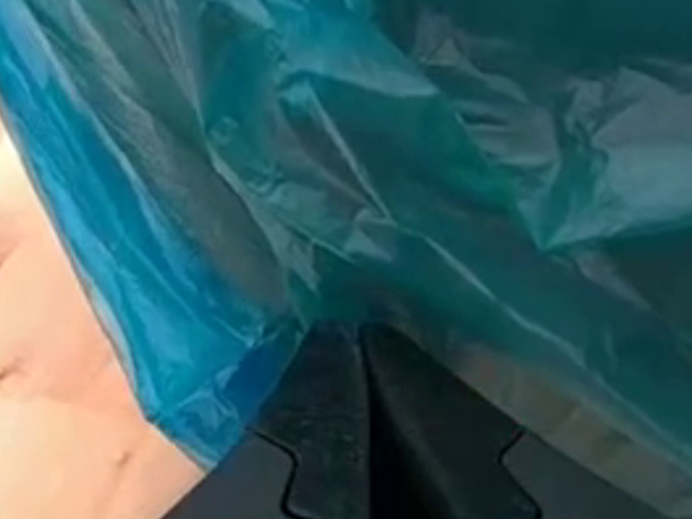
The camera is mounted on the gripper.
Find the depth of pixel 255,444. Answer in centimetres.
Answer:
about 7.1 centimetres
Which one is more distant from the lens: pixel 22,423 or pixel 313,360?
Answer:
pixel 22,423
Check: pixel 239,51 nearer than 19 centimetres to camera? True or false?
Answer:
true
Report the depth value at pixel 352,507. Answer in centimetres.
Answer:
about 6.2 centimetres
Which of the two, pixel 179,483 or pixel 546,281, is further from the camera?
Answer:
pixel 179,483
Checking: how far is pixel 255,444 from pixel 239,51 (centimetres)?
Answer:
about 5.2 centimetres
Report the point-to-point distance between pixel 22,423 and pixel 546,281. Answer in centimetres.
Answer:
about 24.2 centimetres
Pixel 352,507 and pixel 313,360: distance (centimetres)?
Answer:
about 2.9 centimetres
